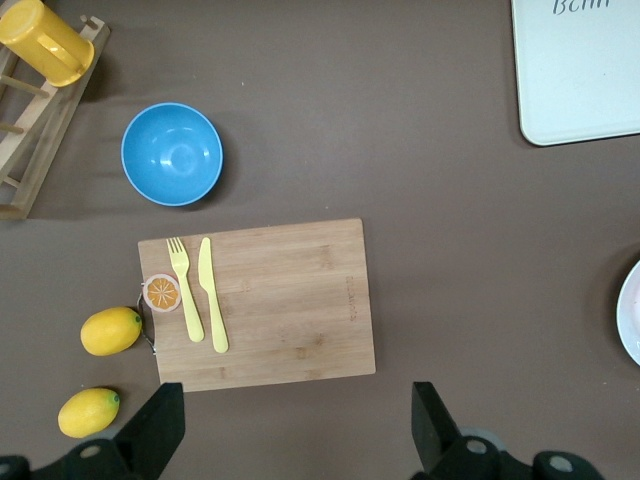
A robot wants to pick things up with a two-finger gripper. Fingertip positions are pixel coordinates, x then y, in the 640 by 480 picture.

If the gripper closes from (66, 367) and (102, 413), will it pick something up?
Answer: No

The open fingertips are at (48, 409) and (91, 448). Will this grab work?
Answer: No

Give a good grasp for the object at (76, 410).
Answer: [[71, 388], [113, 429]]

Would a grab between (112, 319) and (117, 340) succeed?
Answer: No

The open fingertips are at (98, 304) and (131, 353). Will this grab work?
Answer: Yes

